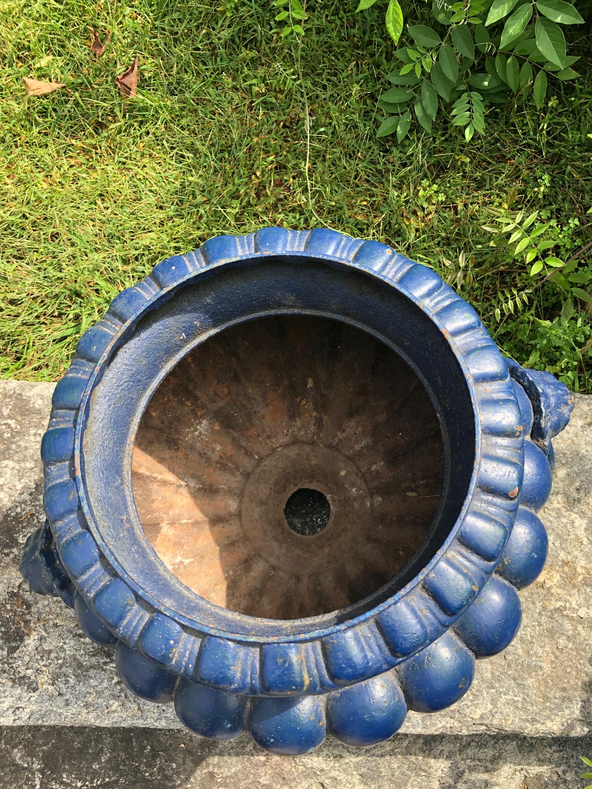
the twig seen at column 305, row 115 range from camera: 1.346 meters.
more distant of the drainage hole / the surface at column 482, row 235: The surface at column 482, row 235.
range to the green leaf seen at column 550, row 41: 1.186 meters.
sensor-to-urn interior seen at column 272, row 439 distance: 1.146 meters.
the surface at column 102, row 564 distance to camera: 0.862 meters.
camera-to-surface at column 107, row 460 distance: 0.910 meters.
